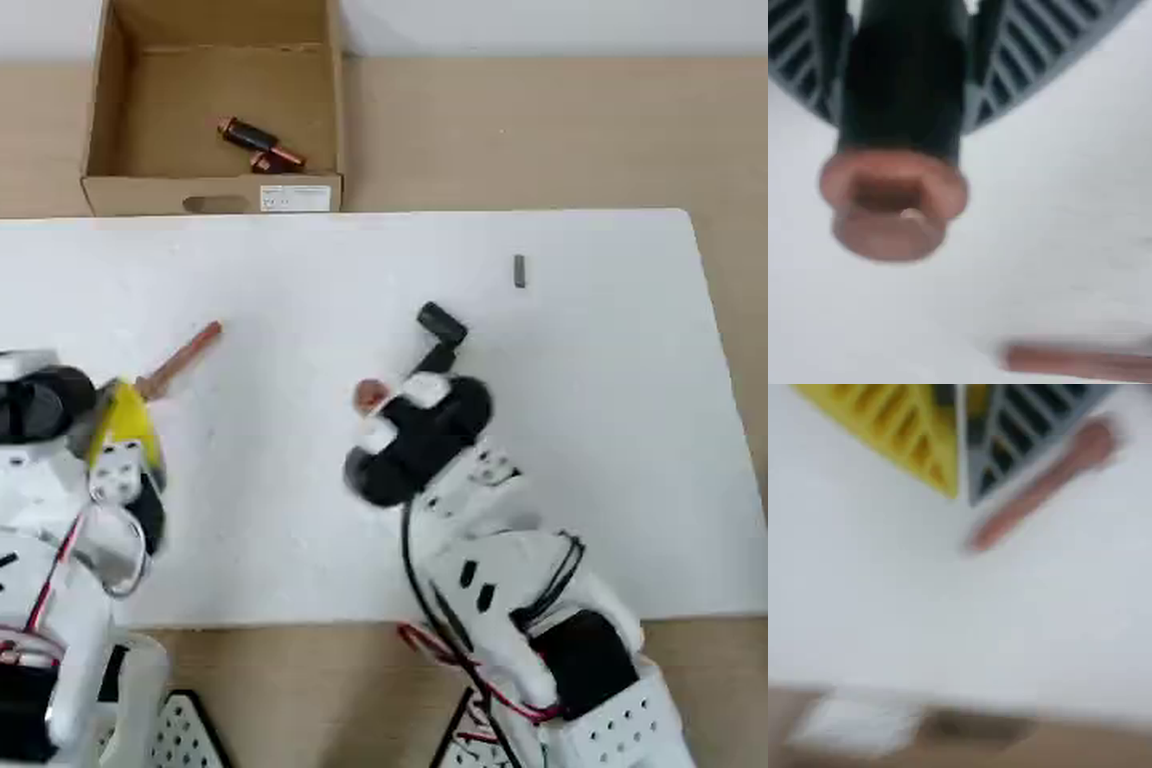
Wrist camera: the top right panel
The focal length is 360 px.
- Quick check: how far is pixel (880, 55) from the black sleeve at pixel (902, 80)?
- 11mm
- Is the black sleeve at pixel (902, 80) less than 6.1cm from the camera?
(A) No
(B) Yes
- A
